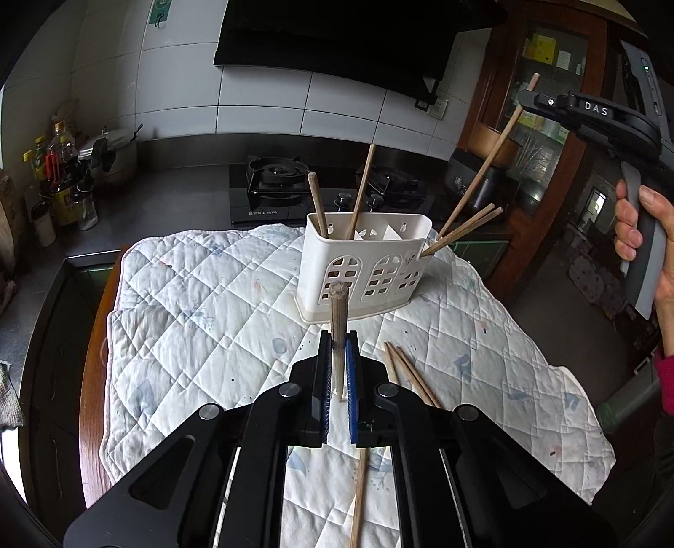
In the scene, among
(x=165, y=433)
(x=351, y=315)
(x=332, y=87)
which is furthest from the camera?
(x=332, y=87)

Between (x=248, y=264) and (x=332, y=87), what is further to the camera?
(x=332, y=87)

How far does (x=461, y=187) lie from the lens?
94.3 centimetres

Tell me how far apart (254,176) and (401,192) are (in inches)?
20.24

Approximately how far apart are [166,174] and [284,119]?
0.481 m

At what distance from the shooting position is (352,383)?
84 millimetres

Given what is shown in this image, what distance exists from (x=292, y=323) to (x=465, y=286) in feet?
1.241

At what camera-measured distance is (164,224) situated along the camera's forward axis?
1.642ft

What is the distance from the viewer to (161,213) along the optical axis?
1.749 feet

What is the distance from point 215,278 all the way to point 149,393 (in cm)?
21.4

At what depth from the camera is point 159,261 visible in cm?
38.1

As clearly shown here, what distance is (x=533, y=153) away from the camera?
2.853 ft

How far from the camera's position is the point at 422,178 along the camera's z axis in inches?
46.75

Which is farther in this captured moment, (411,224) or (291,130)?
(291,130)

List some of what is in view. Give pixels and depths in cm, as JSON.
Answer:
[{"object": "white utensil holder", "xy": [362, 270], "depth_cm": 32.4}, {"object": "wooden chopstick", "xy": [337, 312], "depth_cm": 11.2}, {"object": "quilted mat", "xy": [202, 304], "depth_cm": 34.3}]

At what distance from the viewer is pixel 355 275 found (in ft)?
1.069

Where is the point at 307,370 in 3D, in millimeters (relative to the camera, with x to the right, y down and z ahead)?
(-12, 36, 91)

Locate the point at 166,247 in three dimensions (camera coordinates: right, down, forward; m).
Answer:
(-0.328, -0.048, 0.411)
